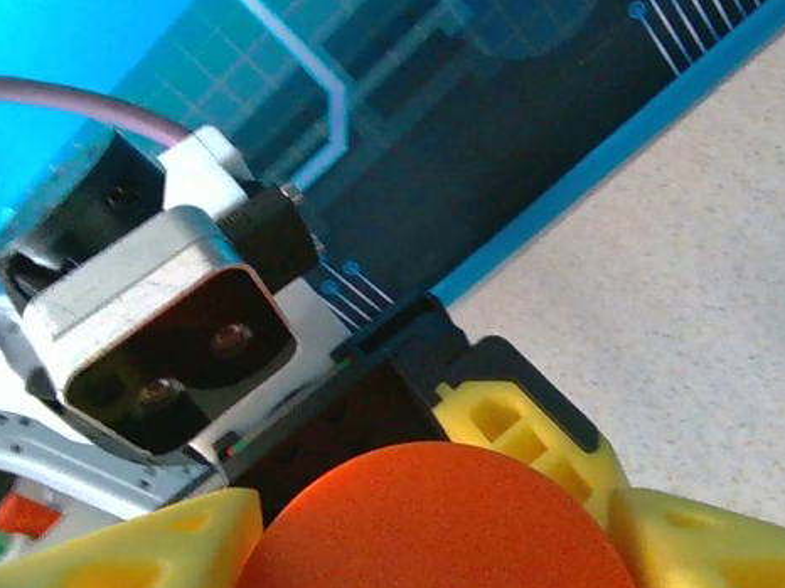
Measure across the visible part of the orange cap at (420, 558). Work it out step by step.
Real size ≈ 4.2 cm
Edges: (250, 558), (620, 558)
Size in the image = 620 - 250 = 370 px
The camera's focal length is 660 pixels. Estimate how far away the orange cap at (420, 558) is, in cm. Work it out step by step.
Depth = focal length * real size / size in the image = 660 * 4.2 / 370 = 7.5 cm
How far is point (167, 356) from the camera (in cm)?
12.9
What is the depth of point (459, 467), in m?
0.080
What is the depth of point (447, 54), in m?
0.690
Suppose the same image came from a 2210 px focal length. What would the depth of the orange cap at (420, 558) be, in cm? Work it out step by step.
Depth = focal length * real size / size in the image = 2210 * 4.2 / 370 = 25.1 cm
